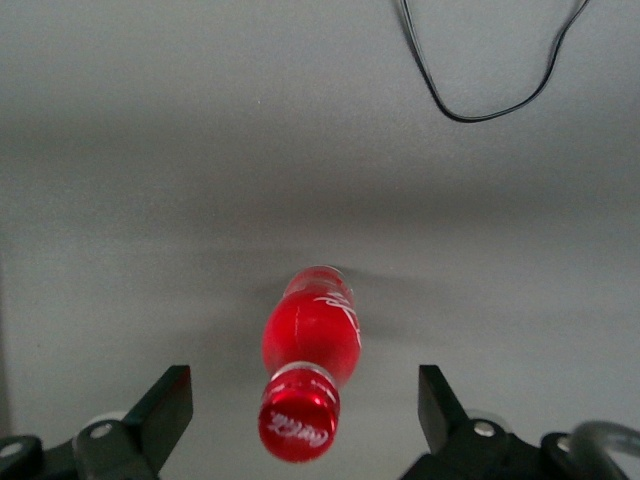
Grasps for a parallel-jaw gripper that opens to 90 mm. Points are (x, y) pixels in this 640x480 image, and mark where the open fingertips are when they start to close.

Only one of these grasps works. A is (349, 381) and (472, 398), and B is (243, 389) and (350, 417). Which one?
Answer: B

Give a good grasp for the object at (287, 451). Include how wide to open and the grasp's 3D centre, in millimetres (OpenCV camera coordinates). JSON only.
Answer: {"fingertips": [[242, 372], [365, 391]], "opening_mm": 48, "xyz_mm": [-8, 55, 150]}

